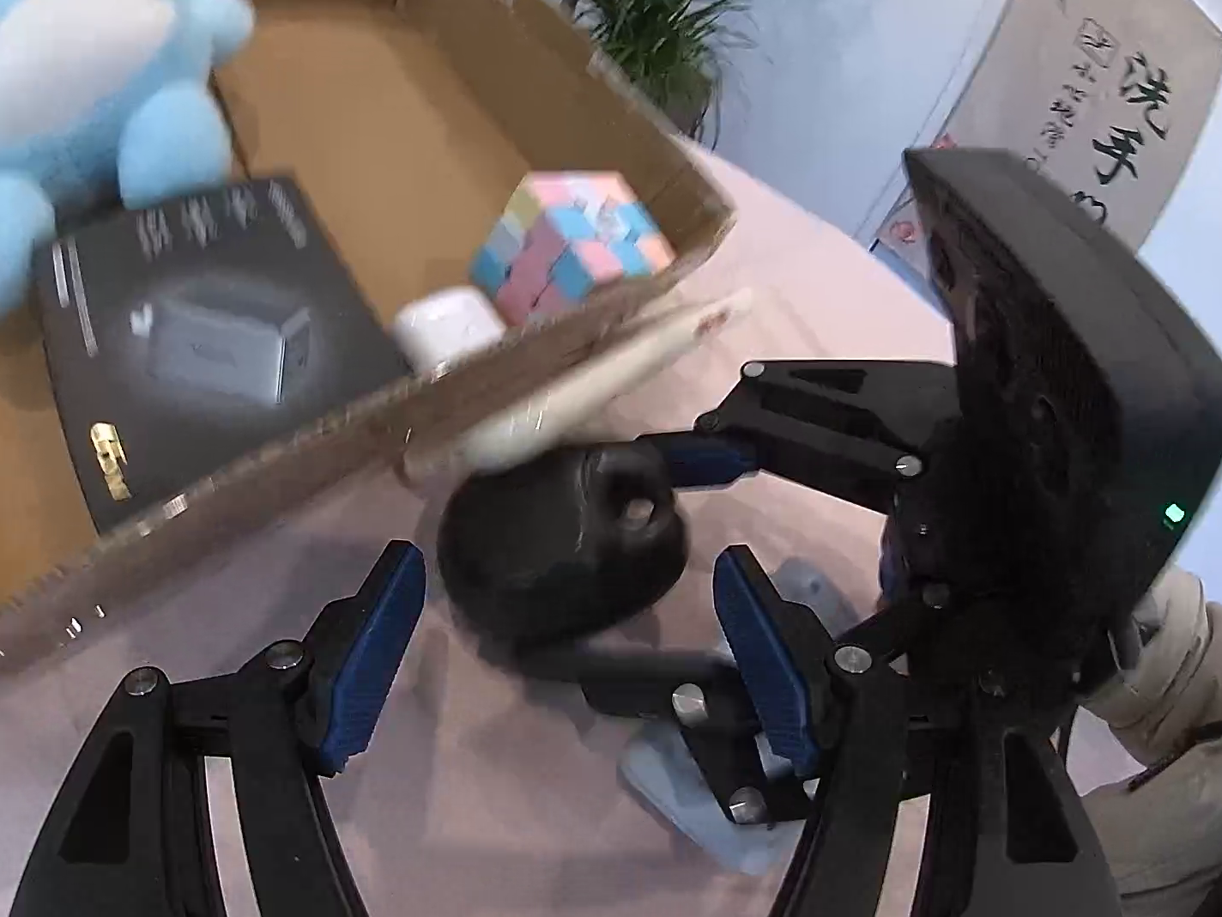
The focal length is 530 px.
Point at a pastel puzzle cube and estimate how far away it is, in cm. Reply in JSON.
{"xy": [571, 245], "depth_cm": 19.3}
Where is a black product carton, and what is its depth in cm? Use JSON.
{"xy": [210, 339], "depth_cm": 13.5}
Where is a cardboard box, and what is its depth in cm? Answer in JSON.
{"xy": [356, 116], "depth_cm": 26.9}
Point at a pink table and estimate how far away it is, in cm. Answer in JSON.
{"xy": [819, 279], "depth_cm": 44.6}
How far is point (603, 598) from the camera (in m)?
0.13
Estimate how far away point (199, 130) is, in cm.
15.1
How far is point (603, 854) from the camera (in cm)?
12.1
